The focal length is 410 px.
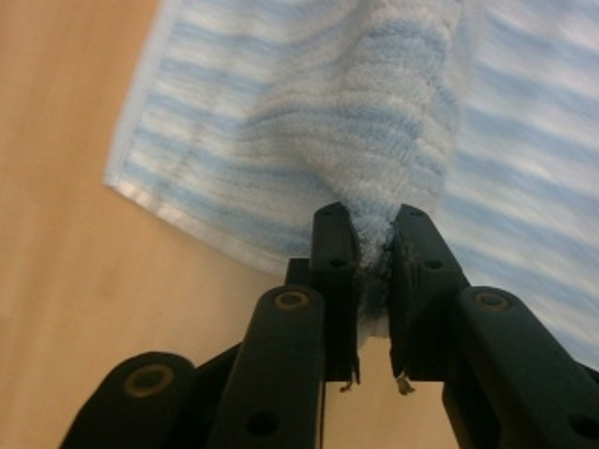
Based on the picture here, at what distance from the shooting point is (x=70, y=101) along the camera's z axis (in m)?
0.227

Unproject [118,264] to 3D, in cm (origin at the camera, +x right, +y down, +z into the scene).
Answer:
(-9.3, 2.1, 21.8)

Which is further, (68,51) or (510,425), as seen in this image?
(68,51)

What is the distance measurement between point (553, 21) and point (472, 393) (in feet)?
0.560

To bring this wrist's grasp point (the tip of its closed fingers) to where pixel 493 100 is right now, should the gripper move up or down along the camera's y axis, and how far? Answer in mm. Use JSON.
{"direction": "up", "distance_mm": 62}

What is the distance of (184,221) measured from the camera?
0.201 metres

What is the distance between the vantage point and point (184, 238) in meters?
0.209

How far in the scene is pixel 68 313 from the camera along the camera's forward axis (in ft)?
0.742

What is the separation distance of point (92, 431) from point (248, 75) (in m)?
0.170

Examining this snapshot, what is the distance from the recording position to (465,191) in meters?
0.174

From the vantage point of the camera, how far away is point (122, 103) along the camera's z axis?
21.8 cm

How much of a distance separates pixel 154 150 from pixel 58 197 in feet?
0.213

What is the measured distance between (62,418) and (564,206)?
273mm

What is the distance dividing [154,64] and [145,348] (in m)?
0.145

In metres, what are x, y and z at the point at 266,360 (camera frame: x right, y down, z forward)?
(-0.005, 0.020, 0.060)

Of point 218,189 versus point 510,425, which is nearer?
point 510,425

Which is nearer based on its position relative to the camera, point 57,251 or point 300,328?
point 300,328

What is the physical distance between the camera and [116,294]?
0.219 m

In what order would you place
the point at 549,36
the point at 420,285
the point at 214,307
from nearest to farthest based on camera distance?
the point at 420,285, the point at 549,36, the point at 214,307

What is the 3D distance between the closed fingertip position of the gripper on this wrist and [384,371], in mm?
95

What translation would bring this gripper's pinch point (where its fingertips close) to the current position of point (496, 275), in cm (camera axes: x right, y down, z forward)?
(6.8, 1.5, 5.8)

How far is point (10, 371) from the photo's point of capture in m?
0.236

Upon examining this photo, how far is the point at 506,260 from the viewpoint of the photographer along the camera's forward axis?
169mm

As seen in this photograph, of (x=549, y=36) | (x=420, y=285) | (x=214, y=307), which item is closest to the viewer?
(x=420, y=285)

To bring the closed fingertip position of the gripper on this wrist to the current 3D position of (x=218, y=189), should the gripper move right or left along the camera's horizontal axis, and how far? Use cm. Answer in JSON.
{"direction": "left", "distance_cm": 5.6}

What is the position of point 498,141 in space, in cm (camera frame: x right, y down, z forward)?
(8.7, -3.6, 17.0)

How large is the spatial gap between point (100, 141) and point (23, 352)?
12.4 centimetres
